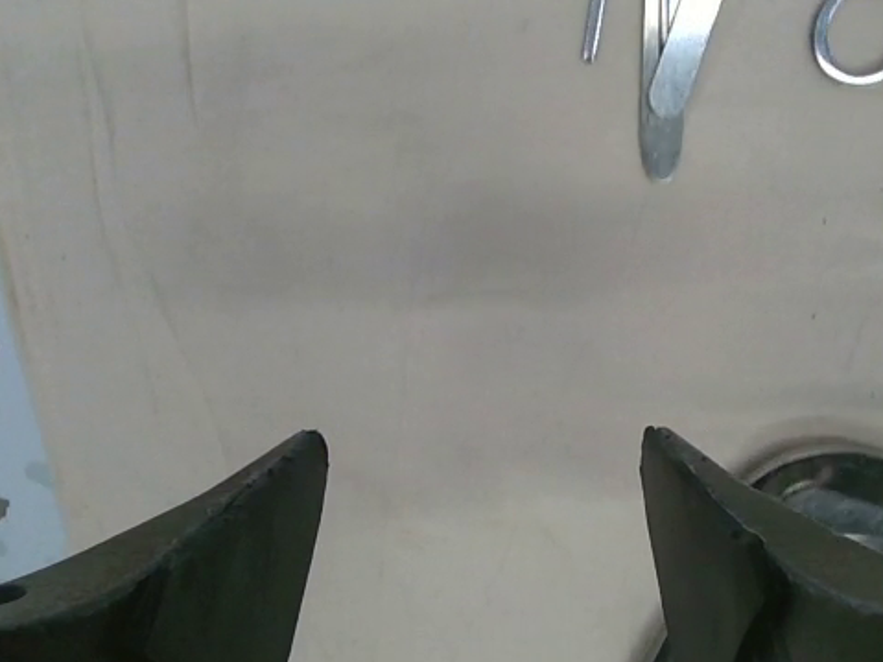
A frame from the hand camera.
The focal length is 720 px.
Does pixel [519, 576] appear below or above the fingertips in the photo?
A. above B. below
B
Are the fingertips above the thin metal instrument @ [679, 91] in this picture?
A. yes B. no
B
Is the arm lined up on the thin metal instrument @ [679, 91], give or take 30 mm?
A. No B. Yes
A
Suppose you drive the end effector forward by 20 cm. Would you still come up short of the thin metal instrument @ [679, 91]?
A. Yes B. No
B
